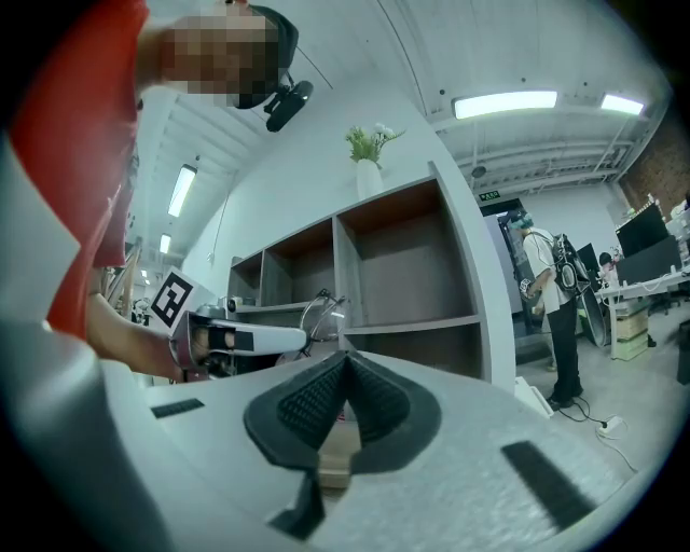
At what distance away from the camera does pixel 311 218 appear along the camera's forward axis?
658 mm

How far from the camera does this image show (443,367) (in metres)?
0.31

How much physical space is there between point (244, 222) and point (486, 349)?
4.613 ft

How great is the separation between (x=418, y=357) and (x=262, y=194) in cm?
127.1

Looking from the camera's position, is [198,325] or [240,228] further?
[240,228]

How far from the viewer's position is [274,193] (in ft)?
2.98

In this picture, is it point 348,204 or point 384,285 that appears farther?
point 348,204

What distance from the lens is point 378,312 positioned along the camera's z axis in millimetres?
421

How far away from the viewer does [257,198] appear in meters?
1.05

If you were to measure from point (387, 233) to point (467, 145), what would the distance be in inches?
81.98

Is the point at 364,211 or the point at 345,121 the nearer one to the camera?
the point at 364,211

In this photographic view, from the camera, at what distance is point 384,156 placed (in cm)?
52.8

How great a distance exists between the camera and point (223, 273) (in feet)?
3.65

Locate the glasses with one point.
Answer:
(320, 313)

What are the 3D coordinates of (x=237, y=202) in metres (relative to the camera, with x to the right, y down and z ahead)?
(-1.046, -0.677, 1.320)

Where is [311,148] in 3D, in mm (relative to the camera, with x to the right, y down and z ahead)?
(-214, -744, 823)

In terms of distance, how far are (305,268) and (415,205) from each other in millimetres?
428

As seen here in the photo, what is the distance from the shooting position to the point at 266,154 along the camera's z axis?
1247 millimetres
